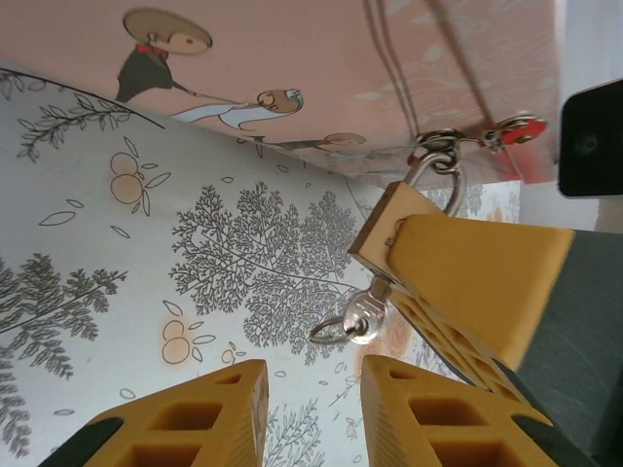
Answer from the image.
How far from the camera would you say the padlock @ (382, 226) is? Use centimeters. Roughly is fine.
10 centimeters
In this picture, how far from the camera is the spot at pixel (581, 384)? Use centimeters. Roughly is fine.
9 centimeters
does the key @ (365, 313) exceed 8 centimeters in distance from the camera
yes
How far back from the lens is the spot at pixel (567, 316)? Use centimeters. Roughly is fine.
9 centimeters
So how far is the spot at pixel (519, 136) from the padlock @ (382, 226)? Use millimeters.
51 millimeters
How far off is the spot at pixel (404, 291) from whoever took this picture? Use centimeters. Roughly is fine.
11 centimeters
